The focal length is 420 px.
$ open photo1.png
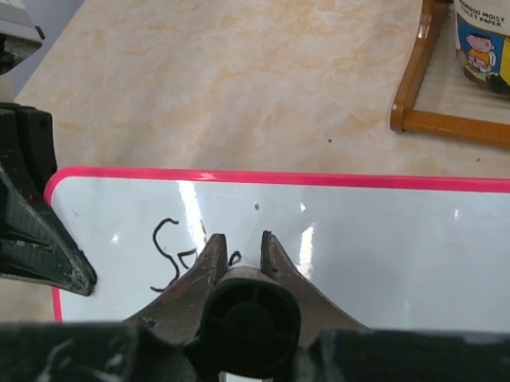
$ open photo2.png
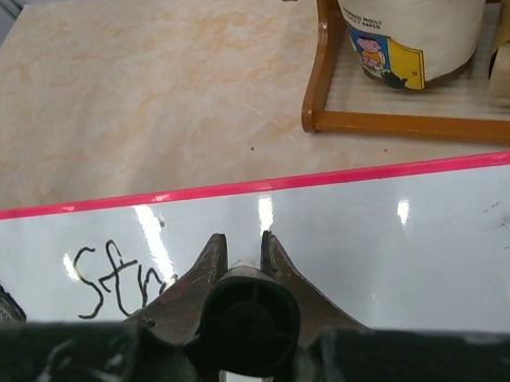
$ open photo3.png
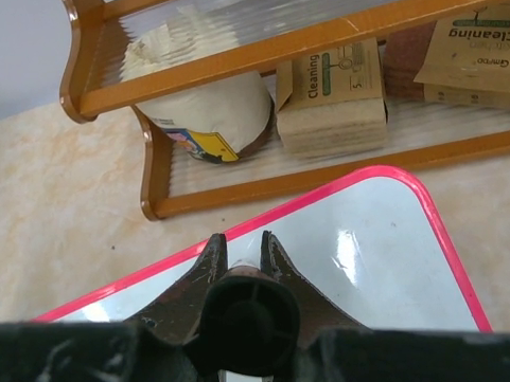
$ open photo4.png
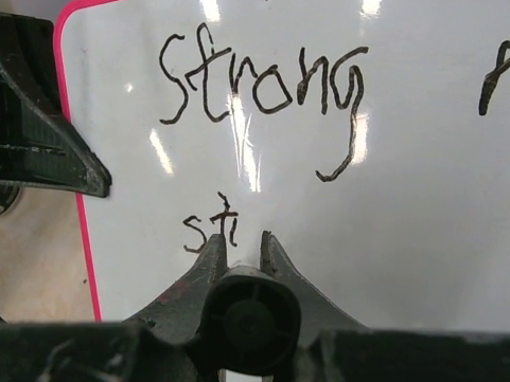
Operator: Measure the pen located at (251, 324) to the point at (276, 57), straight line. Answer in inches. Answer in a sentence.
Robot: Measured in 3D, the distance from the pen located at (251, 324) to the point at (276, 57) is 5.3 inches.
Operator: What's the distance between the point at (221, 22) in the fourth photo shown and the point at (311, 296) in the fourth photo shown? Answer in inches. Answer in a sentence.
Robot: The distance from the point at (221, 22) in the fourth photo shown to the point at (311, 296) in the fourth photo shown is 5.6 inches.
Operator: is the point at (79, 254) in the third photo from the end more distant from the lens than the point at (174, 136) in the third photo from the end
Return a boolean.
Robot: false
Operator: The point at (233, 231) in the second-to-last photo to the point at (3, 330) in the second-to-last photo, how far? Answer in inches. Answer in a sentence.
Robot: The point at (3, 330) in the second-to-last photo lies at a distance from the point at (233, 231) in the second-to-last photo of about 7.0 inches.
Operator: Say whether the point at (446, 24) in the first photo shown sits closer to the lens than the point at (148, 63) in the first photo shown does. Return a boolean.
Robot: true
